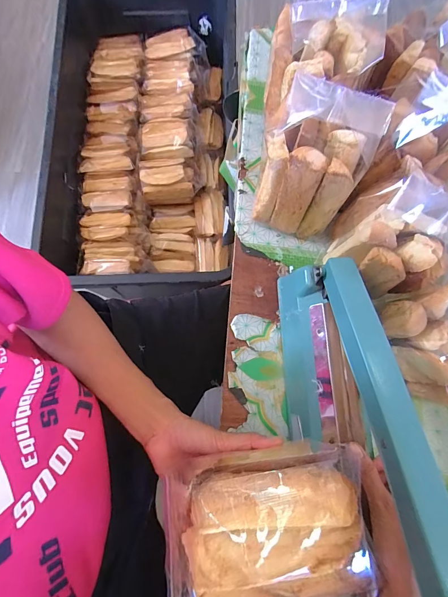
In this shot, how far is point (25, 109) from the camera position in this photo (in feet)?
4.32

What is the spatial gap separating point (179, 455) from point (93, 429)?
0.09 meters

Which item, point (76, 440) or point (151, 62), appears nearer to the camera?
point (76, 440)

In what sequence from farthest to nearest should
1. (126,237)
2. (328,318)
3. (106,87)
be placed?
1. (106,87)
2. (126,237)
3. (328,318)

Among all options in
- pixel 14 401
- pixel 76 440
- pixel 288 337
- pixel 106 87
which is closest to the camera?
pixel 14 401

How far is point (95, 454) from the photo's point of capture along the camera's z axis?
0.32 meters

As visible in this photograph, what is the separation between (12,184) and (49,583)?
1369 millimetres

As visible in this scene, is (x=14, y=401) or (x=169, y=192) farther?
(x=169, y=192)

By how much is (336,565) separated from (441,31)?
19.93 inches

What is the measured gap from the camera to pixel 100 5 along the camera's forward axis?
1.00 metres

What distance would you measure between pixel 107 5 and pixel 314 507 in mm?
1371

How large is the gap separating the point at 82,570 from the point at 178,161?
947 mm

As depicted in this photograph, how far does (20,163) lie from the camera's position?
1.28m

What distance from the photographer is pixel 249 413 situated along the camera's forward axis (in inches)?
15.88

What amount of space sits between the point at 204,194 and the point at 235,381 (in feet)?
2.44

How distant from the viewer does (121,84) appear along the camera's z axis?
1.00 metres

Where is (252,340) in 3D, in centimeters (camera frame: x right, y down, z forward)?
(3.9, 5.8, 42.8)

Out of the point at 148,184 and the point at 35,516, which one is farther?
the point at 148,184

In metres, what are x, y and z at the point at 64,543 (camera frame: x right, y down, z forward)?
(-0.142, 0.220, 0.281)

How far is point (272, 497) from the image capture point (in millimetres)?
240

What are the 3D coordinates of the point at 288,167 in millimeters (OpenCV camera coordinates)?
(71, -142, 348)

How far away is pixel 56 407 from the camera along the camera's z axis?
11.90 inches

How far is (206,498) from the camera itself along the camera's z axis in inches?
8.93
